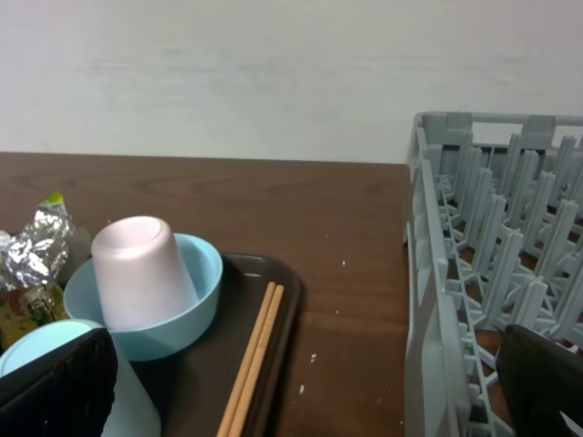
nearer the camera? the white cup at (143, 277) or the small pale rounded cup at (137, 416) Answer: small pale rounded cup
